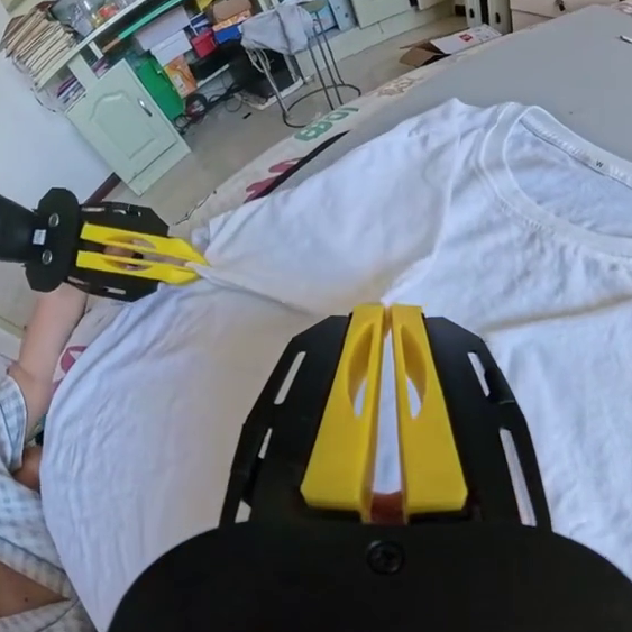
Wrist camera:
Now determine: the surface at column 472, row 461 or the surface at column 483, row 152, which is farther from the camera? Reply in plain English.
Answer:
Farther: the surface at column 483, row 152
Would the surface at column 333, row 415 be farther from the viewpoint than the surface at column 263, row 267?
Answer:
No.
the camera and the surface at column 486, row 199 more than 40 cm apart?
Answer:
No.
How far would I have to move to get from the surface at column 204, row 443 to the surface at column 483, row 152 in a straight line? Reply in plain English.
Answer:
About 32.4 cm, straight-line.
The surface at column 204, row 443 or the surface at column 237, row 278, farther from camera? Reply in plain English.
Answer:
The surface at column 237, row 278.
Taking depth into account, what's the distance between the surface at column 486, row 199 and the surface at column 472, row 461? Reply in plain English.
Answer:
I get 21.4 cm.
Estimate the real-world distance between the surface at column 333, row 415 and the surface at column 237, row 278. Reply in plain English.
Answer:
Looks like 20.7 cm.
